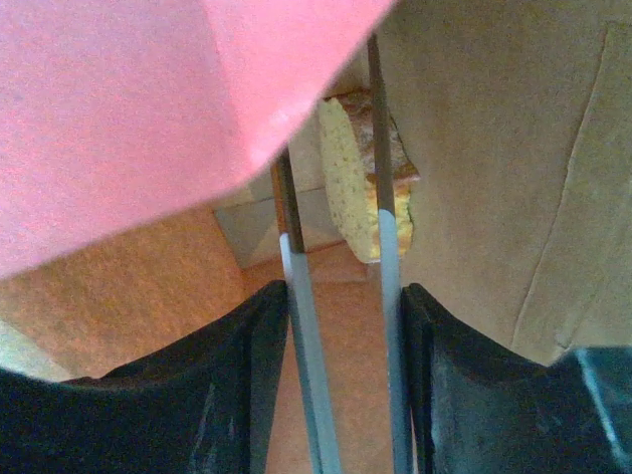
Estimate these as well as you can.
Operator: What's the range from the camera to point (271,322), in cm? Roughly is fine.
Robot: 12 centimetres
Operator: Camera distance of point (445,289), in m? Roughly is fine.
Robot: 0.24 metres
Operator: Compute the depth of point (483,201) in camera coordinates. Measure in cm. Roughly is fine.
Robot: 17 centimetres
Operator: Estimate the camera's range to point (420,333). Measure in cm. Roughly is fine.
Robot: 10 centimetres
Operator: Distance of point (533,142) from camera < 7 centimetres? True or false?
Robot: false
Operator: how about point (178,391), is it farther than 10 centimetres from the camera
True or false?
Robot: false
